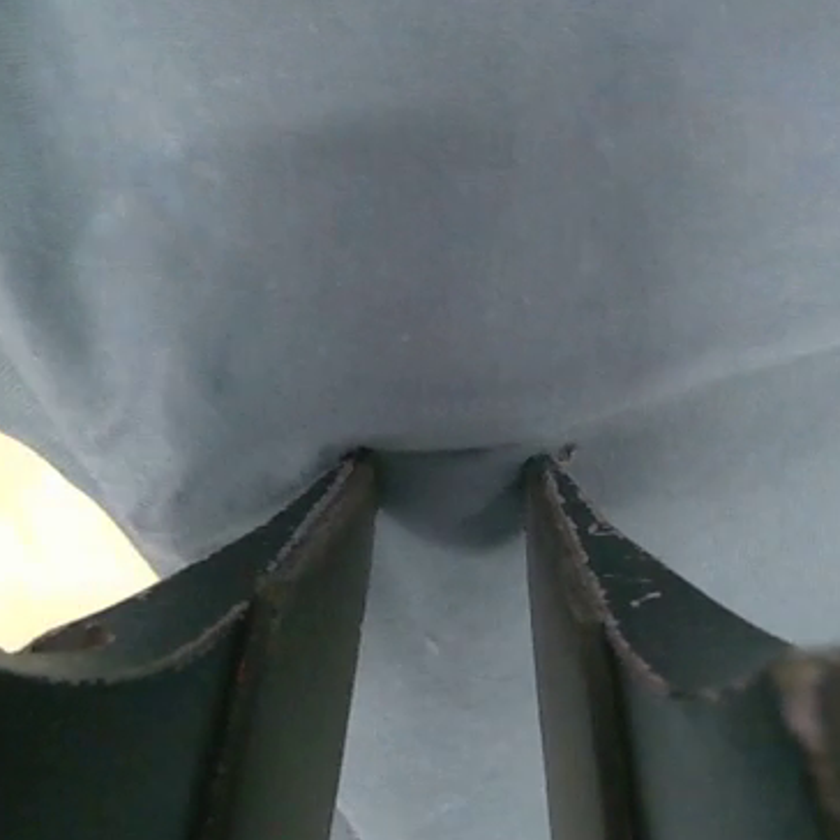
Operator: how far is the blue-grey cloth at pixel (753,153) away from the gripper tips
(a) 69 mm
(b) 39 mm
Robot: a
